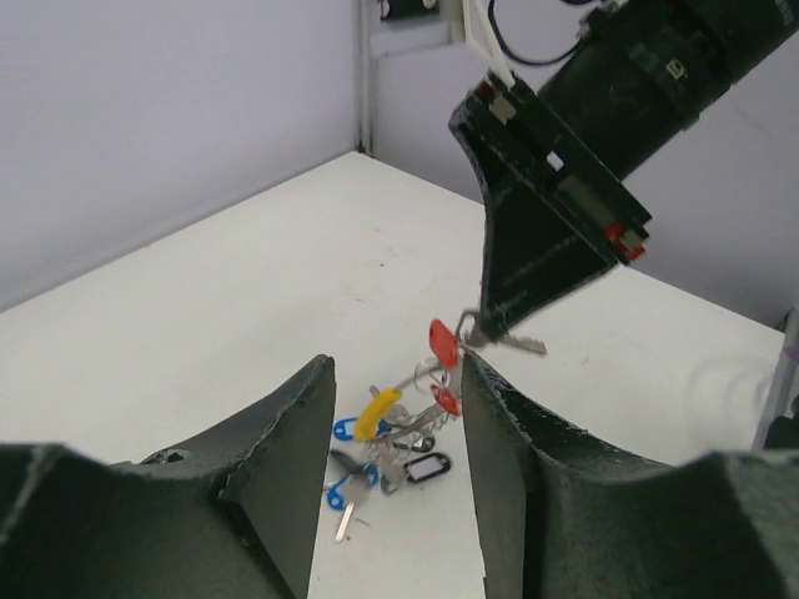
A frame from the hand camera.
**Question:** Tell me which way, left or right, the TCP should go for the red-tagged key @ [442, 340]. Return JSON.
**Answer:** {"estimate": "right"}

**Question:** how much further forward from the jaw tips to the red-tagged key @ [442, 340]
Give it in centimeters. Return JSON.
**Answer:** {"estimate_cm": 10.3}

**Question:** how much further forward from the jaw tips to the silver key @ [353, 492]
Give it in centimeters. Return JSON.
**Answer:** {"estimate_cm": 5.9}

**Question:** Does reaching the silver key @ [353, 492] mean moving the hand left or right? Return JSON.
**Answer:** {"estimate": "left"}

